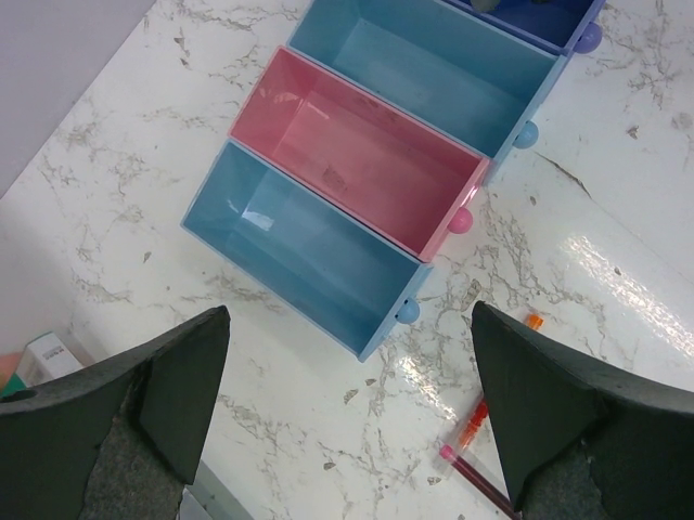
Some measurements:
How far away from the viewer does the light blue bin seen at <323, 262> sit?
In camera coordinates, the light blue bin seen at <323, 262> has a depth of 357 mm.
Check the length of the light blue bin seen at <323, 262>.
Lengthwise, the light blue bin seen at <323, 262> comes in at around 179 mm.
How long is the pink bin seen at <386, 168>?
At full length, the pink bin seen at <386, 168> measures close to 177 mm.
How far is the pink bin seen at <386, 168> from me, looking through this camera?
From the lens, the pink bin seen at <386, 168> is about 345 mm away.
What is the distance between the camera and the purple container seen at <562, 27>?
The camera sees the purple container seen at <562, 27> at a depth of 319 mm.
